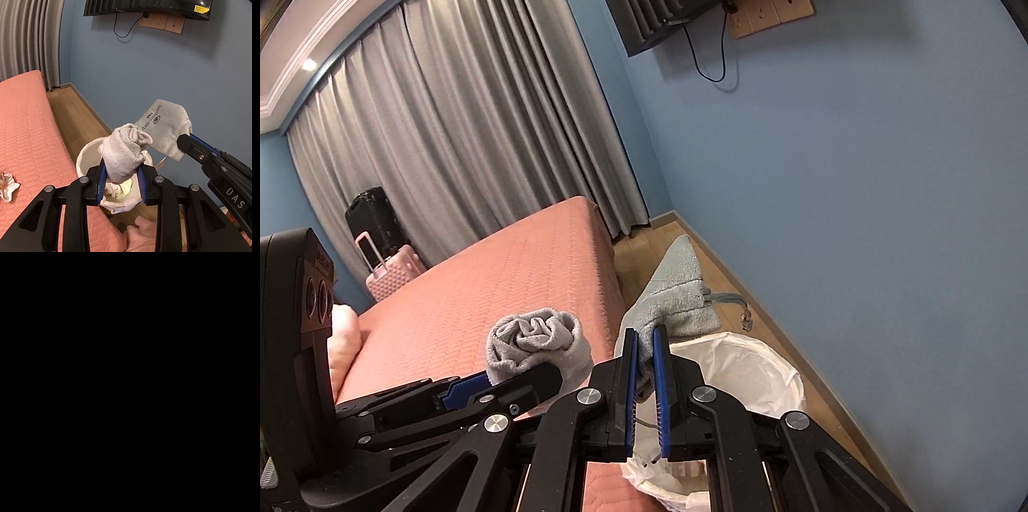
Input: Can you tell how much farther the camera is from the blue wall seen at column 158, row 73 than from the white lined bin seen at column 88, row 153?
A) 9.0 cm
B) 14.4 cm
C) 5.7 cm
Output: B)
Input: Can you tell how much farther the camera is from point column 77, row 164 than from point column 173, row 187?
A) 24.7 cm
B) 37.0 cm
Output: A)
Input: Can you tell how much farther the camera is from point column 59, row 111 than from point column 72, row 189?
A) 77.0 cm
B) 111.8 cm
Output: B)
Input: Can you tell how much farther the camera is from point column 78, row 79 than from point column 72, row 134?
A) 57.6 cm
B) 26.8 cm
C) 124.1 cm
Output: B)
